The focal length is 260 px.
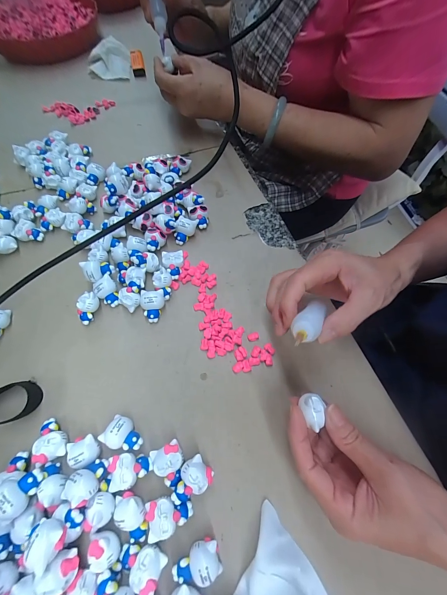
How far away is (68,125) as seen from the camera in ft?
1.441

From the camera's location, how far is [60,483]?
0.211 metres

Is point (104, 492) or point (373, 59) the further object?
point (373, 59)

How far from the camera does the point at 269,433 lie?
9.74 inches

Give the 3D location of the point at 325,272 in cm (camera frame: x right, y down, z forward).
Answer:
(8.7, -2.2, 22.2)

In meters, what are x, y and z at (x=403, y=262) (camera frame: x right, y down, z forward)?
(0.175, -0.034, 0.252)

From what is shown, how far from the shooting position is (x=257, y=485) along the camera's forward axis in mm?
228

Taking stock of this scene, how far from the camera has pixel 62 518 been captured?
0.648ft

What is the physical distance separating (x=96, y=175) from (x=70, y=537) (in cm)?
40.5

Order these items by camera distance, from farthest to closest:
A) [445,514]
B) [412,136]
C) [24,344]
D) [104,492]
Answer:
[412,136] > [24,344] > [104,492] > [445,514]

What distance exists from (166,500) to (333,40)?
515 millimetres

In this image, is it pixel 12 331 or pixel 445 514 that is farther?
pixel 12 331

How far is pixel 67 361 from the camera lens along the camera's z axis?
0.895 feet

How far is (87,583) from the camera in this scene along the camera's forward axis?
18.9cm

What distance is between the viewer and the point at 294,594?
7.61 inches

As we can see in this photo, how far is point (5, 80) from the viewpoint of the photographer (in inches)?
19.86

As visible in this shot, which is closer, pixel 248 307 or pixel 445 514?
pixel 445 514

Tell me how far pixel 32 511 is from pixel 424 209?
1.617 metres

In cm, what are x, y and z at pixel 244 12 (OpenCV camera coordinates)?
(3.2, -42.7, 38.6)

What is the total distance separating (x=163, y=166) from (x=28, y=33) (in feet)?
1.437

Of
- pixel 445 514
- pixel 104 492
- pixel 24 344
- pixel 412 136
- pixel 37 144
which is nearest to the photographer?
pixel 445 514

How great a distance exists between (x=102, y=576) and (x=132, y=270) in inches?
10.03

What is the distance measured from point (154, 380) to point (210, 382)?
0.057 m
